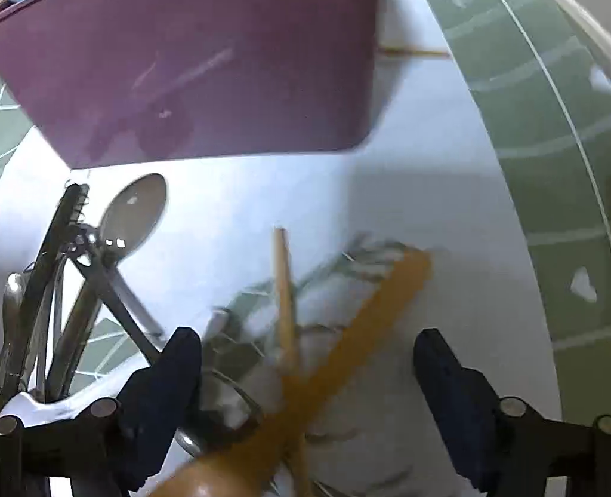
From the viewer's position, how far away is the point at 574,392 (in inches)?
4.20

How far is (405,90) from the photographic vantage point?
18.1 centimetres

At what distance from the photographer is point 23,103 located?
0.441ft

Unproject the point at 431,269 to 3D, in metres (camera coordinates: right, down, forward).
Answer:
(0.049, 0.008, 0.138)

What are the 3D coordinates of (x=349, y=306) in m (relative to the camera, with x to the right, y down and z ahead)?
(0.016, 0.022, 0.135)

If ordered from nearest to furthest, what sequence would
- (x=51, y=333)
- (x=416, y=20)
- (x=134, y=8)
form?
1. (x=134, y=8)
2. (x=51, y=333)
3. (x=416, y=20)

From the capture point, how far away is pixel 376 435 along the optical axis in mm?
112

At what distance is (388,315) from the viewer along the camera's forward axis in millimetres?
132

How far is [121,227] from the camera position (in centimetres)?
16.0

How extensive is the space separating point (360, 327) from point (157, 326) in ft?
0.261

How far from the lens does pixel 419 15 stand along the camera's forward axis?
204mm

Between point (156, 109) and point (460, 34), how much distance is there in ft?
0.602

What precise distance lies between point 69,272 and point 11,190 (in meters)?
0.094

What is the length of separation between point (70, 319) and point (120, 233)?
48 millimetres

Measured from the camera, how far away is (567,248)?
5.23 inches

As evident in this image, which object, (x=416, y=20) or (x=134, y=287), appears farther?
(x=416, y=20)

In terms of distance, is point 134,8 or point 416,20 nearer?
point 134,8

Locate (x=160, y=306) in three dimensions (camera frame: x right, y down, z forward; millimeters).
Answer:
(-59, 24, 141)

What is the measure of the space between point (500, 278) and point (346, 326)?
0.214 ft

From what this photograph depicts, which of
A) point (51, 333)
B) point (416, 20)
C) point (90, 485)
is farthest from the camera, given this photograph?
point (416, 20)

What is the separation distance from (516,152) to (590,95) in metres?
0.054

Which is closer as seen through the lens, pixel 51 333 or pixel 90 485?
pixel 90 485

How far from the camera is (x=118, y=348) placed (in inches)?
5.25
